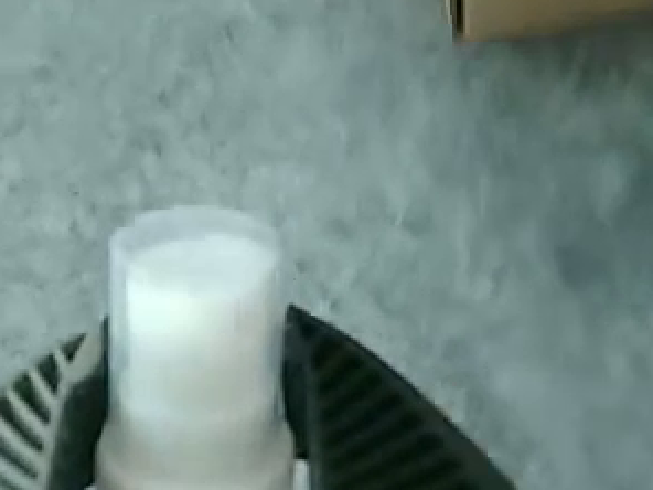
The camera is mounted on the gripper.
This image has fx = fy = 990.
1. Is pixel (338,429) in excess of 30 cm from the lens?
no
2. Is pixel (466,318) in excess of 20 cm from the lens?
yes
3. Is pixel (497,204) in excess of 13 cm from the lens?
yes
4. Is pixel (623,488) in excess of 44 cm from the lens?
no
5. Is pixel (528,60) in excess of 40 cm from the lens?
no
